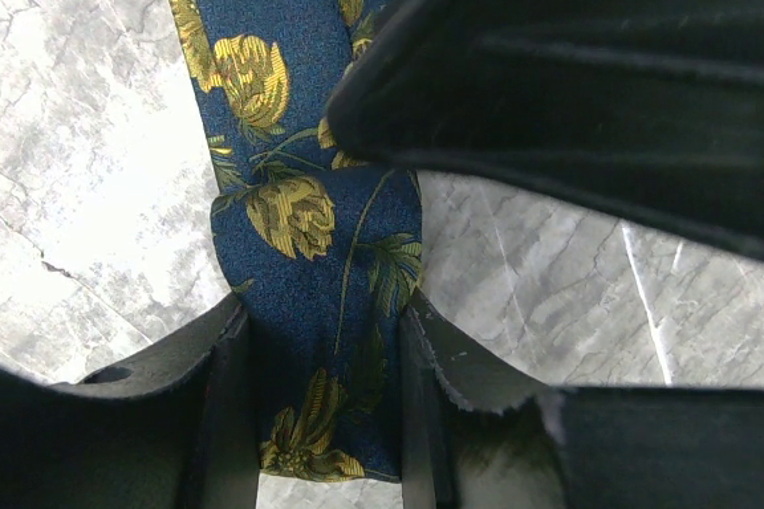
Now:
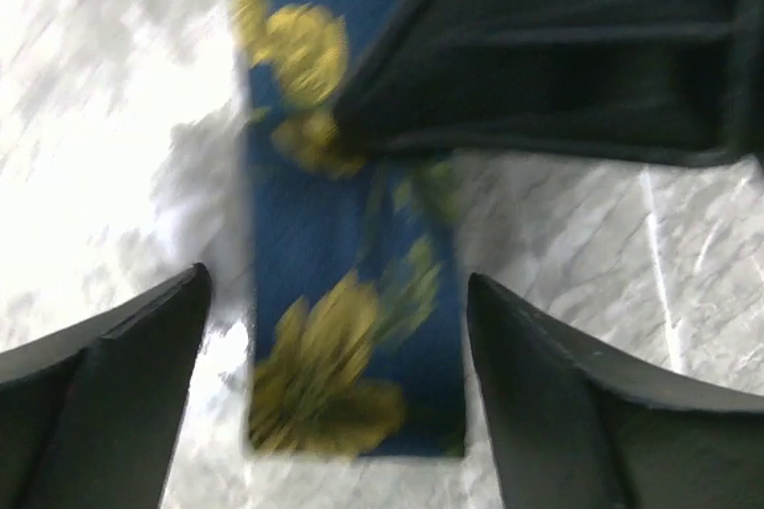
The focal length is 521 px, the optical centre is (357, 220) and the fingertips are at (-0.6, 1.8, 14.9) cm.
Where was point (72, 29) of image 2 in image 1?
[51, 89]
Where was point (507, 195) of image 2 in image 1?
[479, 210]
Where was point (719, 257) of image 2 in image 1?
[695, 255]
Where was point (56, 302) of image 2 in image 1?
[57, 341]
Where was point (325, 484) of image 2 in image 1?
[327, 499]
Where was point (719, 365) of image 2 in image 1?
[707, 359]
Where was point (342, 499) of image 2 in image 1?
out of view
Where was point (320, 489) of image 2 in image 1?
[323, 505]
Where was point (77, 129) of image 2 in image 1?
[63, 181]
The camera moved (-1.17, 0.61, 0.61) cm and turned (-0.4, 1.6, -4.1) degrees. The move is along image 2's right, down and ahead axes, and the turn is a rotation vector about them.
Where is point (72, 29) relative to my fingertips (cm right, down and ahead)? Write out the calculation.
Same point in image 1: (51, 89)
Lens distortion: small
Corrected for the turn = (51, 89) rotated by (0.4, -1.6, 4.1) degrees = (41, 60)
Disparity in x = 41 - 72 = -31 px
Pixels from centre = 41 - 357 = -316 px
Depth = (focal length * move right - pixels from centre * move ahead) / disparity = (521 * (-1.17) - (-316) * 0.61) / (-31) = (-609.57 - (-192.76)) / (-31) = -416.81 / (-31) = 13.4 cm
Right of the camera = (x - centre x) * depth / focal length = (72 - 357) * 13.4 / 521 = -7.3 cm
Down from the camera = (y - centre y) * depth / focal length = (29 - 220) * 13.4 / 521 = -4.9 cm
From the fingertips = (right, down, depth) - fingertips = (-7.3, -4.9, 13.4) - (-0.6, 1.8, 14.9) = (-6.7, -6.7, -1.5) cm
If I closed now, would that point be between the fingertips? no
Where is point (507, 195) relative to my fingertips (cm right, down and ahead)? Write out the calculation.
Same point in image 1: (479, 210)
Lens distortion: small
Corrected for the turn = (479, 210) rotated by (0.4, -1.6, 4.1) degrees = (464, 215)
Disparity in x = 464 - 507 = -43 px
Pixels from centre = 464 - 357 = 107 px
Depth = (focal length * move right - pixels from centre * move ahead) / disparity = (521 * (-1.17) - 107 * 0.61) / (-43) = (-609.57 - 65.27) / (-43) = -674.84 / (-43) = 15.7 cm
Right of the camera = (x - centre x) * depth / focal length = (507 - 357) * 15.7 / 521 = 4.5 cm
Down from the camera = (y - centre y) * depth / focal length = (195 - 220) * 15.7 / 521 = -0.8 cm
From the fingertips = (right, down, depth) - fingertips = (4.5, -0.8, 15.7) - (-0.6, 1.8, 14.9) = (5.1, -2.6, 0.8) cm
If I closed now, would that point be between the fingertips? no
